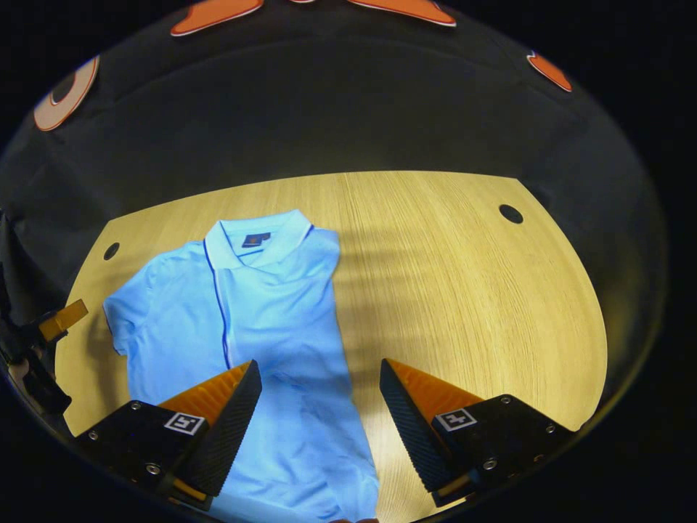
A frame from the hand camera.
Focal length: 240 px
Camera distance of the surface at <375, 218>? In cm, please. Tell me briefly.
Answer:
About 35.4 cm.
How far is the surface at <218, 147> from where the picture was taken? In cm, please. Tell me briefly.
Answer:
Approximately 32.4 cm.
What distance separates the shirt seen at <255, 319> from the camera? In cm, please. Tell me briefly.
Answer:
24.0 cm.
The surface at <446, 261>: less than 20 cm from camera?
Answer:
no
please estimate depth for the surface at <299, 277>
In cm, please. Tell me briefly.
Answer:
27.0 cm.
Give me the range from the camera to the surface at <319, 325>. In cm, please. Tell me briefly.
Answer:
Roughly 24.2 cm from the viewpoint.
I want to know how far the shirt seen at <255, 319> is from the surface at <375, 218>. In cm, please. Tell me briefly.
Answer:
Just about 23.9 cm.
